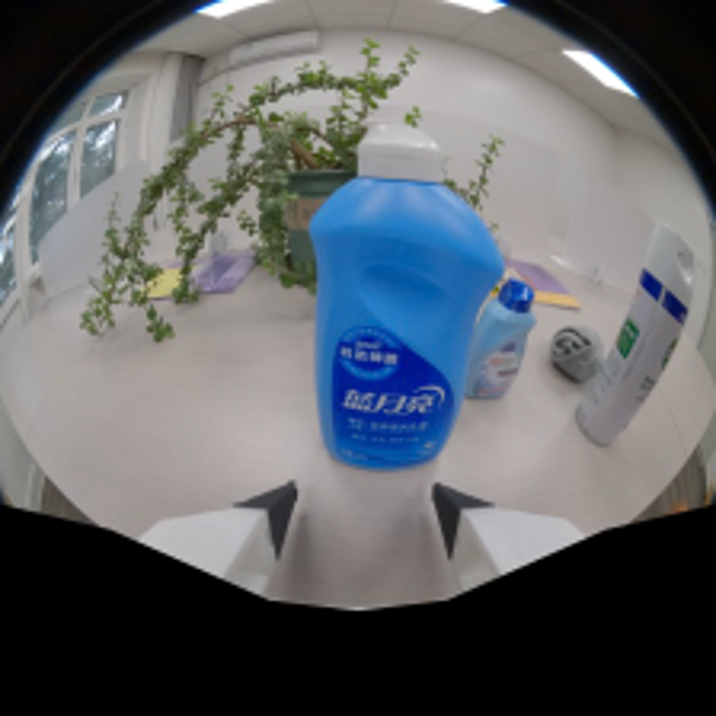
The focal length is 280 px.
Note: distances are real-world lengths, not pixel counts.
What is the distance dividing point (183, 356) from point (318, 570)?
26.0cm

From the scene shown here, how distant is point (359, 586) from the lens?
0.121 meters

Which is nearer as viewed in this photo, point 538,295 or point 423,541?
point 423,541

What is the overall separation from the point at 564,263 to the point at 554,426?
635mm

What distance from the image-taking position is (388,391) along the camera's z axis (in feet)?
0.427

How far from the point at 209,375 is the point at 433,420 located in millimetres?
217

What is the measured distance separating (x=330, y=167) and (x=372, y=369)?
0.354 meters

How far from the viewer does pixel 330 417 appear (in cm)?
15.5

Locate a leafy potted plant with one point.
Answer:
[263,177]

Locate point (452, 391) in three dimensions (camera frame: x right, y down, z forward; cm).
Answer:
(4.9, 1.6, 13.8)

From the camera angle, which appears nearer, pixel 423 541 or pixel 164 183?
pixel 423 541

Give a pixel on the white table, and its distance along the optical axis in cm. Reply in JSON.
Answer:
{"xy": [145, 417], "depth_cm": 20.4}

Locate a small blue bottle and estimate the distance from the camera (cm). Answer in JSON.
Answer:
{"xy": [503, 340], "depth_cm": 19.1}

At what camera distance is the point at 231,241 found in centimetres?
55.3

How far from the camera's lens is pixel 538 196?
429 mm

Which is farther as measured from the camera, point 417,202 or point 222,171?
point 222,171

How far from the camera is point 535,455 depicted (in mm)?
186

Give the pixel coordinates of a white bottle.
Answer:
(640, 340)

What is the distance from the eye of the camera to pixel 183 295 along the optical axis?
36.3 cm

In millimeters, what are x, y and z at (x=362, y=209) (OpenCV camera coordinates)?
(2, -50, 84)

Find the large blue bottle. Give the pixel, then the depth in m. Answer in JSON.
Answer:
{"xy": [394, 327], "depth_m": 0.110}

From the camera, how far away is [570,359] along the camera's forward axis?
0.241 m
